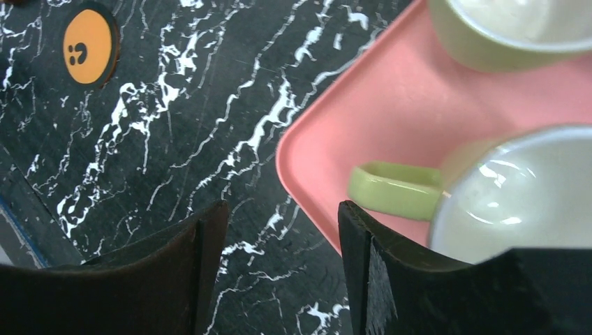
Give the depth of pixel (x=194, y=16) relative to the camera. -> Approximately 26.1 centimeters.
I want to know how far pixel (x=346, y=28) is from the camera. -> Estimated at 21.8 centimeters.
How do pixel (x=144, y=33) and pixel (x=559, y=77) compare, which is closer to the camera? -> Pixel (x=559, y=77) is in front.
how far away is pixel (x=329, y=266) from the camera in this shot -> Maybe 25.0 centimeters.
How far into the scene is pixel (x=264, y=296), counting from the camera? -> Close to 27.8 centimeters.
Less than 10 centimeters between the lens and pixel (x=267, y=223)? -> no
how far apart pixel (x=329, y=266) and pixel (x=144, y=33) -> Roughly 27.1 centimeters in a straight line.
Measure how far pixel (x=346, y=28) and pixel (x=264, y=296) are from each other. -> They're about 23.6 centimeters apart.
